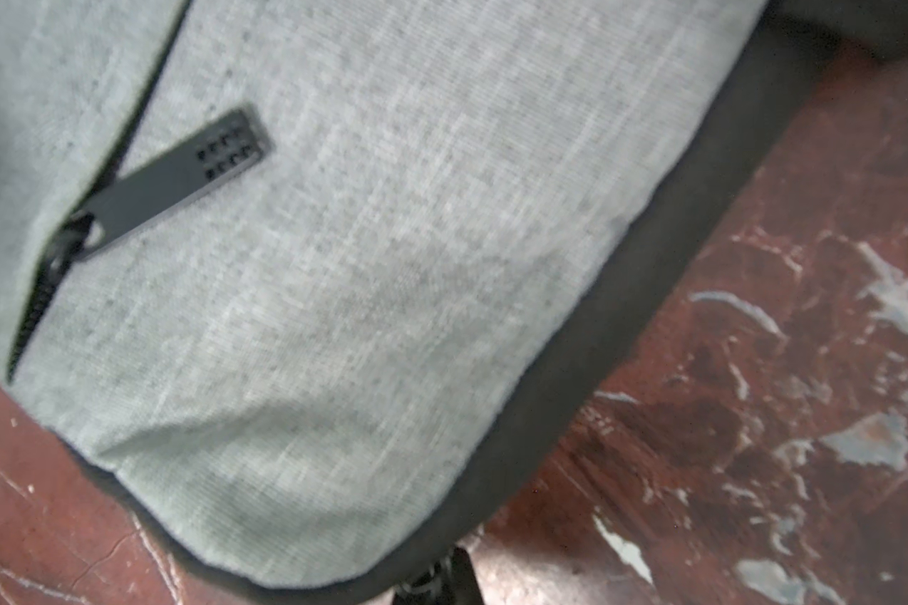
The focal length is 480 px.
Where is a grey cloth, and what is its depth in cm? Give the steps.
Location: (476, 42)
Edge pixels: (181, 35), (600, 266)
Size in the image = sqrt((600 - 181)^2 + (266 - 35)^2) = 478 px
Actual size ≈ 8.3 cm
Depth = focal length * actual size / size in the image = 480 * 8.3 / 478 = 8.3 cm
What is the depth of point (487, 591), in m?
0.11
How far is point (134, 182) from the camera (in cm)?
8.9
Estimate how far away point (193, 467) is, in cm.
9.1
